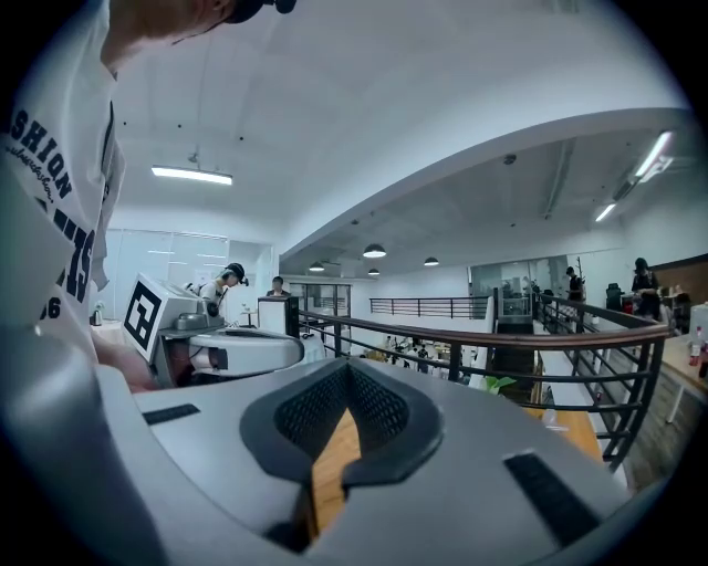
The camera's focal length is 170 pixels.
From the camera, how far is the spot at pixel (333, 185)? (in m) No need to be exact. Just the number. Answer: 2.02
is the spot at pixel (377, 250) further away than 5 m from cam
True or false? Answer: false
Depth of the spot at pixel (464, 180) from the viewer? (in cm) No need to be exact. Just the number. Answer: 289
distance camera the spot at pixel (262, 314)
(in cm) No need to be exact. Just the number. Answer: 133
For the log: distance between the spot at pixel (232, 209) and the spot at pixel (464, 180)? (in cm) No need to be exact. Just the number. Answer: 496
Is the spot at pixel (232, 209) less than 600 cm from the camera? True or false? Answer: true
